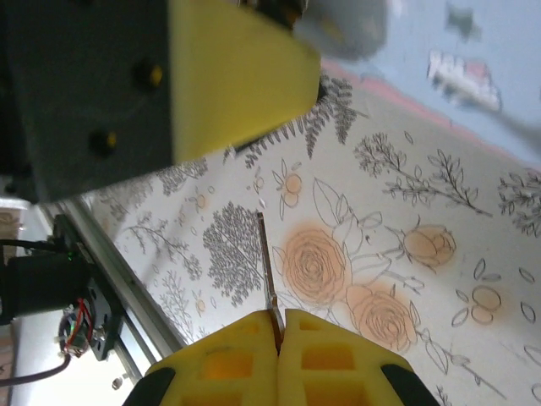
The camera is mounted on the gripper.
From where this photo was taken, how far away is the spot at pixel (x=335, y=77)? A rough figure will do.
16 cm
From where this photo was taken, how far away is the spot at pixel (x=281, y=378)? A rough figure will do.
6 cm
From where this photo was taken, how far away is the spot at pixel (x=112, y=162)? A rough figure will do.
7 cm
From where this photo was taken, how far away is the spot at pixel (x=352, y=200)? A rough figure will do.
15 cm
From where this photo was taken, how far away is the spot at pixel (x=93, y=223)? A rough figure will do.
37 cm
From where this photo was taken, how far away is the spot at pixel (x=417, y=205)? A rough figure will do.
13 cm
